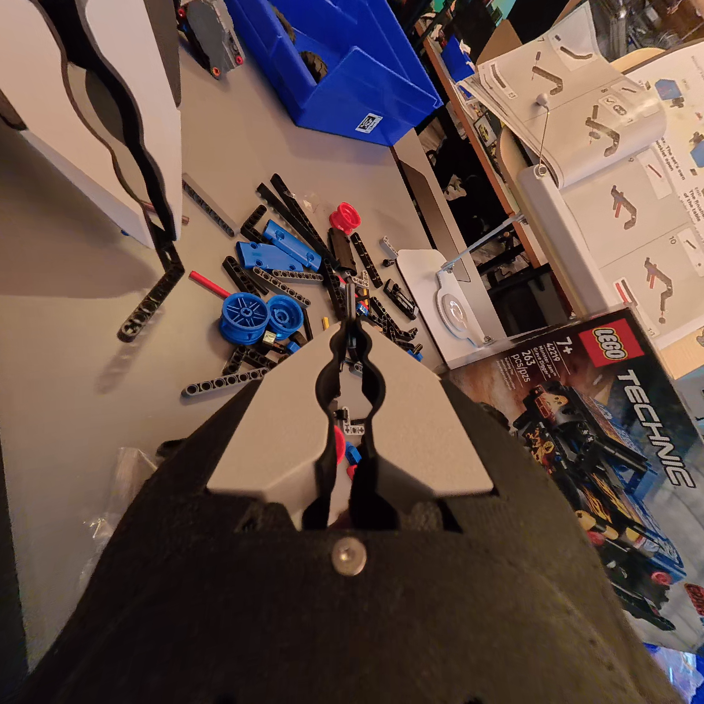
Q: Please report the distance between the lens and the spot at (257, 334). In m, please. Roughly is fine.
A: 0.20 metres.
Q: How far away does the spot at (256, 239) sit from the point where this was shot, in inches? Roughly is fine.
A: 10 inches.
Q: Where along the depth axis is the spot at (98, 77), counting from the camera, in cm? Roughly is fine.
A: 13 centimetres.
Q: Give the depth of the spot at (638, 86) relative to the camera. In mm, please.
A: 307 millimetres.
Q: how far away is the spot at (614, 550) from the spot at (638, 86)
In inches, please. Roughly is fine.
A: 18 inches.
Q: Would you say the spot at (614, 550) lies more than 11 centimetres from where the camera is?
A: Yes.
